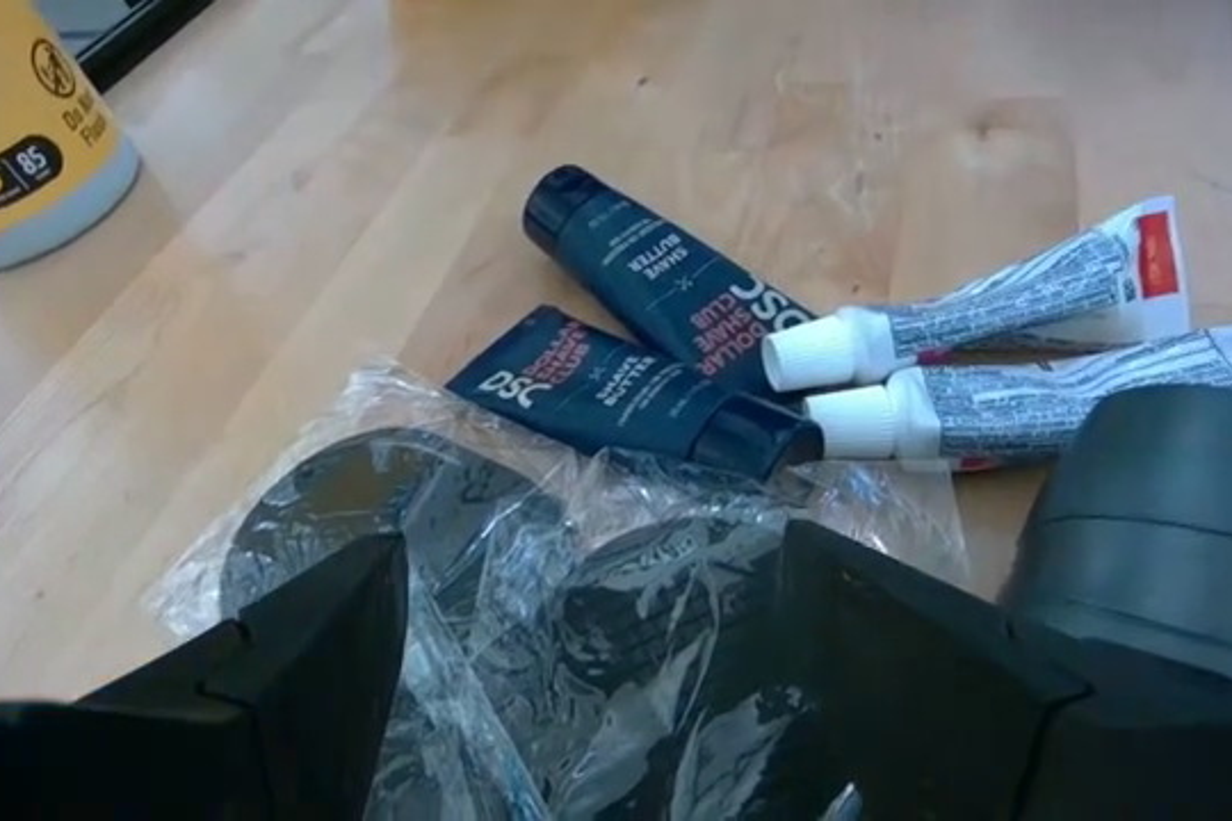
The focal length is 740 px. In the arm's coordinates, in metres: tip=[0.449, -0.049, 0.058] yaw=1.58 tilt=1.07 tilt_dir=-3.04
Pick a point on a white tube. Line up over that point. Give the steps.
White tube: pixel (1091, 297)
Spot straight below the gripper: (608, 639)
Gap right in the image ≈ 0.118 m
Gap up in the image ≈ 0.075 m
Image right, in the arm's axes = (cos(yaw), sin(yaw)) = (cos(1.58), sin(1.58)) = (-0.009, 1.000)
Image up, in the arm's axes = (-sin(yaw), cos(yaw)) = (-1.000, -0.009)
Move = gap right × image right + gap up × image up = 0.118 × (-0.009, 1.000) + 0.075 × (-1.000, -0.009) = (-0.076, 0.117) m
Goal = tip + move = (0.449, -0.049) + (-0.076, 0.117) = (0.373, 0.068) m
Length of the move = √((-0.076)² + 0.117²) = 0.140 m
Lined up to begin with (within 0.02 m)? 0.140 ≥ 0.02, so no
